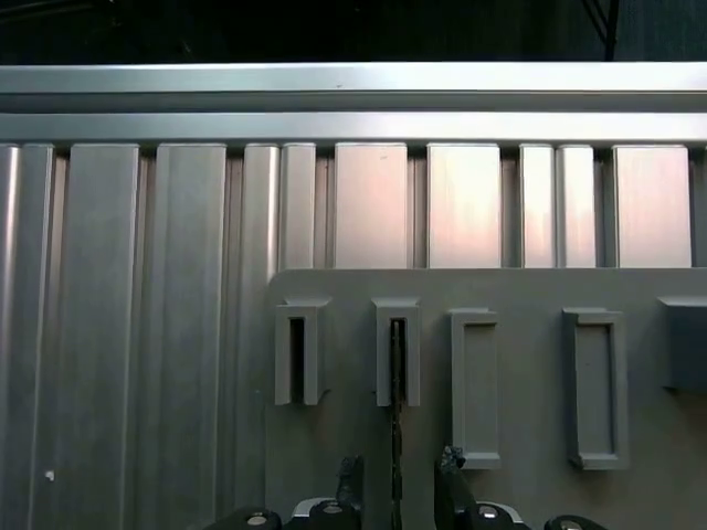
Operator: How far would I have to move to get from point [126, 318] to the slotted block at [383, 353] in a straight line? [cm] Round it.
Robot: 11
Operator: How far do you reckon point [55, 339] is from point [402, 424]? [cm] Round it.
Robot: 15
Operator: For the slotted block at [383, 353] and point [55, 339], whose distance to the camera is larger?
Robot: point [55, 339]
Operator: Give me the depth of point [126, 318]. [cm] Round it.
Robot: 19
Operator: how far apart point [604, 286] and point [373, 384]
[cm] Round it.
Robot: 10
